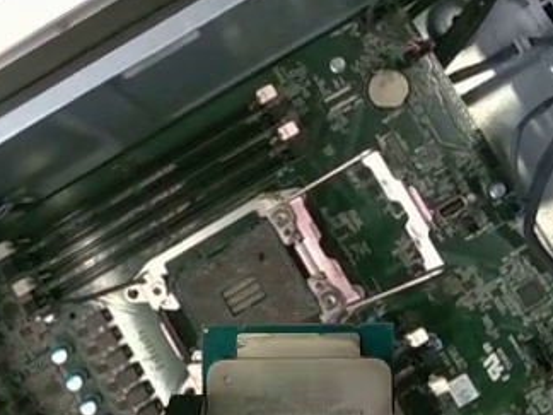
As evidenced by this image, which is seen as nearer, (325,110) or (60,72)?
(60,72)

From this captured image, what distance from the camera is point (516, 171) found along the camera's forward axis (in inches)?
13.76

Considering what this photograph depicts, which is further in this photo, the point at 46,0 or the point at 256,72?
the point at 46,0

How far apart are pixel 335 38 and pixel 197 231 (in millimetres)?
119

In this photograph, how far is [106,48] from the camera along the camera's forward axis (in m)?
0.190

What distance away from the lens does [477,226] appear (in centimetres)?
33.5

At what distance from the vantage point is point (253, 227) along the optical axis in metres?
0.335

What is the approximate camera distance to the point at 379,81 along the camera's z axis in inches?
13.11

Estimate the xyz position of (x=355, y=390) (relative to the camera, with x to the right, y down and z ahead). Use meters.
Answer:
(0.018, 0.042, 0.159)

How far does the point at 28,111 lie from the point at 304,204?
0.544ft

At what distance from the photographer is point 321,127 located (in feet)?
1.111

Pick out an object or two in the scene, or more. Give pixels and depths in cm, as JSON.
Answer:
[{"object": "cpu cover", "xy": [412, 205], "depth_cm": 33.6}]

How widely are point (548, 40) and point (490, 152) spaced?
2.70 inches

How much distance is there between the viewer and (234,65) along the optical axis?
0.309 m

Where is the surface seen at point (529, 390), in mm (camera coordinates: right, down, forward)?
(123, 89, 338)

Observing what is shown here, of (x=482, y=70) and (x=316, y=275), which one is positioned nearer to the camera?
(x=316, y=275)

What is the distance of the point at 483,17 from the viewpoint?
346mm
